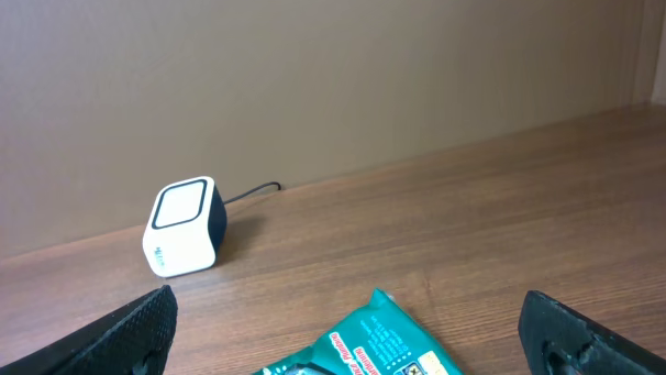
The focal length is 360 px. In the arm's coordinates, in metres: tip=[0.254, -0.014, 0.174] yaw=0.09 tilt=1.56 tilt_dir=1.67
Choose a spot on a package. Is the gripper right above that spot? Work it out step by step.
Package: pixel (377, 343)
Going straight down, the gripper lands: below the image
Offset right in the image ≈ -0.015 m
Offset up in the image ≈ 0.118 m
Image right, in the arm's axes = (cos(yaw), sin(yaw)) = (cos(0.09), sin(0.09)) = (0.996, 0.090)
Image up, in the arm's axes = (-sin(yaw), cos(yaw)) = (-0.090, 0.996)
Move = offset right × image right + offset up × image up = -0.015 × (0.996, 0.090) + 0.118 × (-0.090, 0.996) = (-0.026, 0.116) m
Target = tip + move = (0.254, -0.014) + (-0.026, 0.116) = (0.228, 0.102) m
Length of the move = √((-0.026)² + 0.116²) = 0.119 m
Lined up (within 0.02 m)? 0.119 ≥ 0.02, so no
